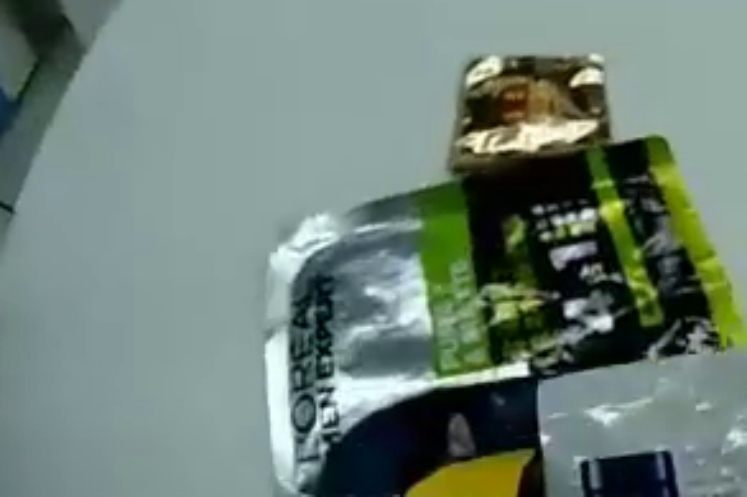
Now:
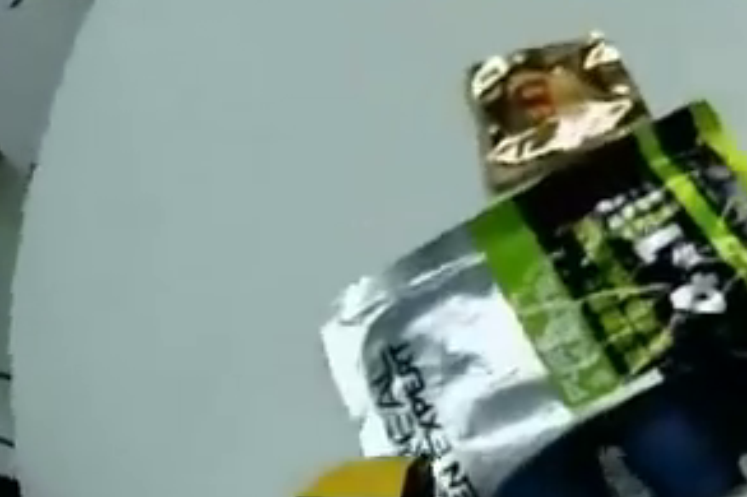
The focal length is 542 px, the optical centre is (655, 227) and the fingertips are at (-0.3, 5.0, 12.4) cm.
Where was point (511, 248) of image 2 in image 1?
[445, 224]
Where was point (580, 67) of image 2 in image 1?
[564, 83]
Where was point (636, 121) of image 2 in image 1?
[593, 141]
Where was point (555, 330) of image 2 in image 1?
[453, 304]
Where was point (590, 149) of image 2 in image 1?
[544, 156]
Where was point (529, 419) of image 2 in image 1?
[403, 371]
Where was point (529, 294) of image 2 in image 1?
[443, 267]
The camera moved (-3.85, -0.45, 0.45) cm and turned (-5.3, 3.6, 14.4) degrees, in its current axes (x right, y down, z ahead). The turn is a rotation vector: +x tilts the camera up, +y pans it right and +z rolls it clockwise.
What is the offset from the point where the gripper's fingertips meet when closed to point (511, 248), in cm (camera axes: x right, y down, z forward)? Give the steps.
In image 1: (445, 224)
Lens distortion: too large to triangulate
Depth ≈ 16.8 cm
Right of the camera = (x - centre x) × depth / focal length = (511 - 655) × 16.8 / 542 = -4.5 cm
Down from the camera = (y - centre y) × depth / focal length = (248 - 227) × 16.8 / 542 = 0.7 cm
Offset = (right, down, depth) - fingertips = (-4.5, 0.7, 16.8) - (-0.3, 5.0, 12.4) = (-4.2, -4.3, 4.4) cm
Between the fingers? no
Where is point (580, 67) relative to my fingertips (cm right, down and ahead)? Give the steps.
In image 1: (564, 83)
Lens distortion: small
With the camera's turn undone = (564, 83) rotated by (5.3, -3.6, -14.4) degrees = (485, 59)
Disparity in x = 485 - 580 = -95 px
Pixels from centre = 485 - 655 = -170 px
Depth = (focal length × move right - pixels from centre × move ahead) / disparity = (542 × (-3.85) - (-170) × 0.45) / (-95) = (-2086.7 - (-76.5)) / (-95) = -2010.2 / (-95) = 21.2 cm
Right of the camera ≈ -3.1 cm
Down from the camera ≈ -6.5 cm
Offset = (right, down, depth) - fingertips = (-3.1, -6.5, 21.2) - (-0.3, 5.0, 12.4) = (-2.8, -11.5, 8.8) cm
Between the fingers? no
